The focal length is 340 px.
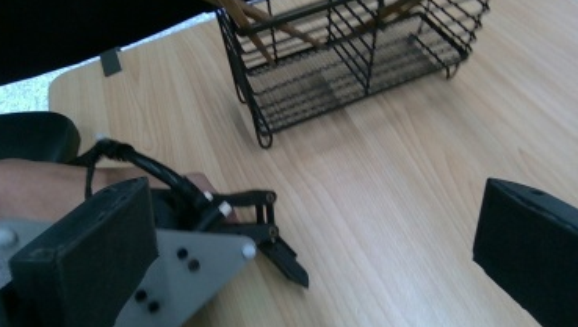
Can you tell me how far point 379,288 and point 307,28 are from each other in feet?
0.979

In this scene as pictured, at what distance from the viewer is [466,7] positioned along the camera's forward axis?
0.391 meters

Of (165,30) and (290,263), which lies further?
(165,30)

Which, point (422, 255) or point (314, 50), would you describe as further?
point (314, 50)

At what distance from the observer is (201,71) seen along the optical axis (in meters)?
0.379

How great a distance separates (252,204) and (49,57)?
122.0 centimetres

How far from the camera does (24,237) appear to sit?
6.80 inches

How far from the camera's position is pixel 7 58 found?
1046 millimetres

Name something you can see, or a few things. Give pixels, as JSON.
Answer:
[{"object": "basket", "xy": [343, 57]}]

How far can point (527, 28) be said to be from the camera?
1.194 feet

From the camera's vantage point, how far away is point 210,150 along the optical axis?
0.317 meters

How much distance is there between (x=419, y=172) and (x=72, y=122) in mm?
325

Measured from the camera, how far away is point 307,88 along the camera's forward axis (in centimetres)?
34.7

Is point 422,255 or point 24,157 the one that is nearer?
point 422,255

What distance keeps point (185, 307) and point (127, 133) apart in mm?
243

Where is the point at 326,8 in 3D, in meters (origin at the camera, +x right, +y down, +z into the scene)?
(0.022, -0.093, 0.206)

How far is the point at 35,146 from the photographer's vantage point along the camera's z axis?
305 mm

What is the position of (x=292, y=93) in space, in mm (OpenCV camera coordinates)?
(3, -71, 345)
